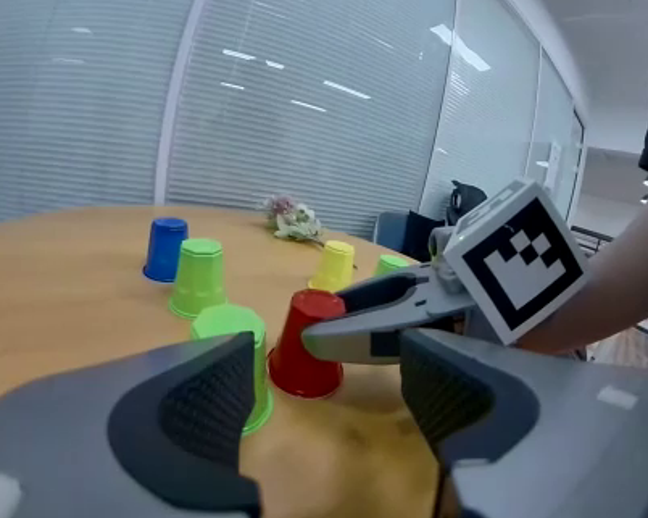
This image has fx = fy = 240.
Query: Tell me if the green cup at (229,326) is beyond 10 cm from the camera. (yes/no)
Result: yes
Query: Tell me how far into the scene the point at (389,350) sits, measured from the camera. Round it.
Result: approx. 15 cm
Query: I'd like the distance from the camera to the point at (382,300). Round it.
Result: approx. 23 cm
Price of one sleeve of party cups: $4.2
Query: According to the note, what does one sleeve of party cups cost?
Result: One sleeve of party cups costs $4.2.
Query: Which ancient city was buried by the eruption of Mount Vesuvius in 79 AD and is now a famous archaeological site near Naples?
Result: The city was Pompeii.
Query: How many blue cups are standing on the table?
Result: There is one blue cup on the table.
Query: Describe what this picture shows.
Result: A gripper's view of a wooden table with colourful upside-down cups and a small bunch of flowers, while another gripper with a black-and-white marker reaches in from the right.
